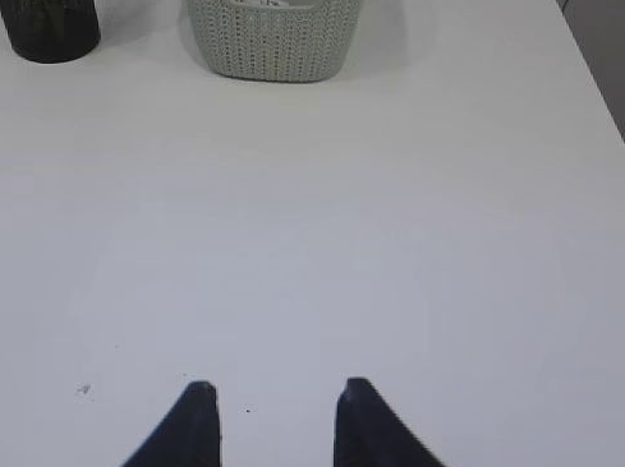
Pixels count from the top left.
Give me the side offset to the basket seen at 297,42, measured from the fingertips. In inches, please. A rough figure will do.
From here, 1 in to the right.
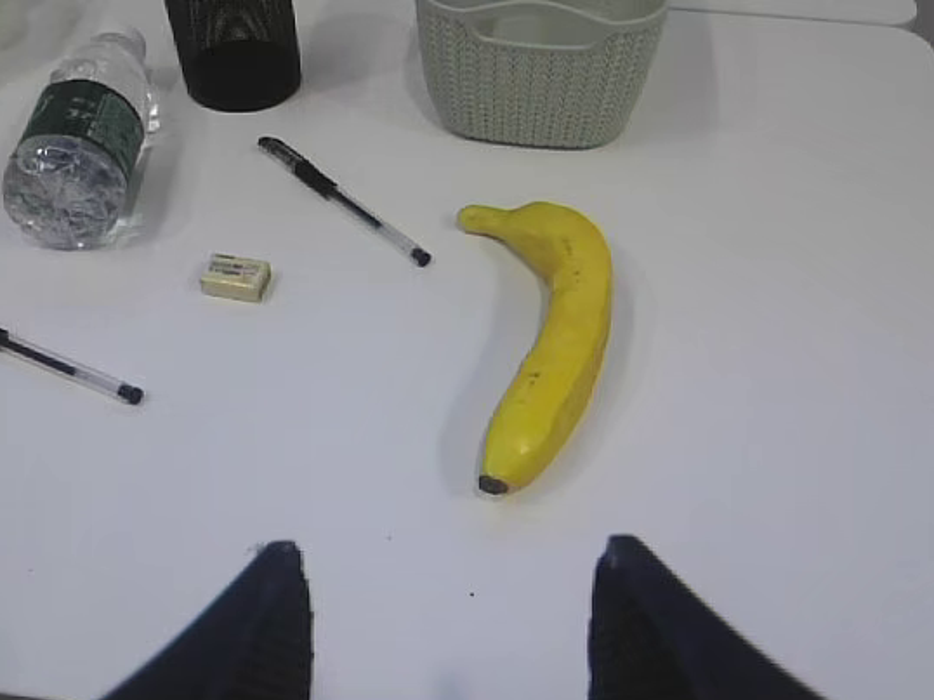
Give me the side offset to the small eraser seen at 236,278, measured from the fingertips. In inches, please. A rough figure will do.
From here, 4 in to the left.
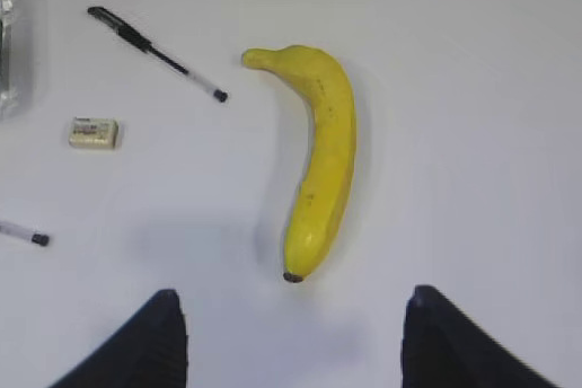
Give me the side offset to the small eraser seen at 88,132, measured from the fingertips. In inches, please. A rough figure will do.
From here, 6 in to the left.
